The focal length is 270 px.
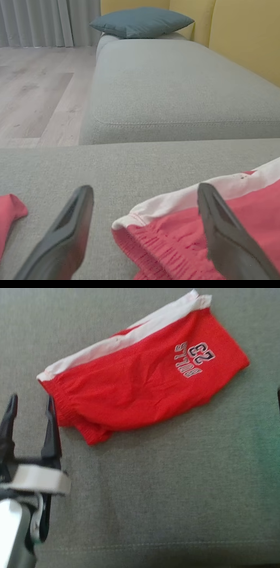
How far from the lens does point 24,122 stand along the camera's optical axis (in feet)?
4.588

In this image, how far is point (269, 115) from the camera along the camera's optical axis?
596 mm

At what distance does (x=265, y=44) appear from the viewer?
938 millimetres

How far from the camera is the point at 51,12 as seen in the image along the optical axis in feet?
11.108

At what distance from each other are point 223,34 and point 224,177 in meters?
1.253

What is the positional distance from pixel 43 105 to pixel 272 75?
1.252m

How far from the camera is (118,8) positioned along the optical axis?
8.637ft

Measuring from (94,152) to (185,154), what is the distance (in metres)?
0.128

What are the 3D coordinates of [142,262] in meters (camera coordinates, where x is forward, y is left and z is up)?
(0.171, -0.001, -0.082)

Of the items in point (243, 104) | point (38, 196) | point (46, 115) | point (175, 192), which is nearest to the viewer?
point (175, 192)

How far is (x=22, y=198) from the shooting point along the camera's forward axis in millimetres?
277

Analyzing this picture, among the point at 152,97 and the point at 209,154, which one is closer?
the point at 209,154

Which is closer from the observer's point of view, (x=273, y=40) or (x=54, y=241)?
(x=54, y=241)

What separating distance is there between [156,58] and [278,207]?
88.9 cm

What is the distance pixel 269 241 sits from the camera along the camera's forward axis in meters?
0.162

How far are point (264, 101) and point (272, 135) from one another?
9.2cm

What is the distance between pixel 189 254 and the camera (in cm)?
14.8

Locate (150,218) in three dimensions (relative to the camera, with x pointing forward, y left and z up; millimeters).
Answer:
(188, -8, -57)

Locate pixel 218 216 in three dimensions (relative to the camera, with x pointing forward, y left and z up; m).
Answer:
(0.082, -0.025, -0.024)

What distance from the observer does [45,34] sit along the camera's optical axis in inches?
137.10

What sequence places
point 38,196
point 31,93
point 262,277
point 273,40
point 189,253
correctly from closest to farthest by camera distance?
1. point 262,277
2. point 189,253
3. point 38,196
4. point 273,40
5. point 31,93

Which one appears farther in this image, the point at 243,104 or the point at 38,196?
the point at 243,104

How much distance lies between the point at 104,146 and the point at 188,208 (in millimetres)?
222
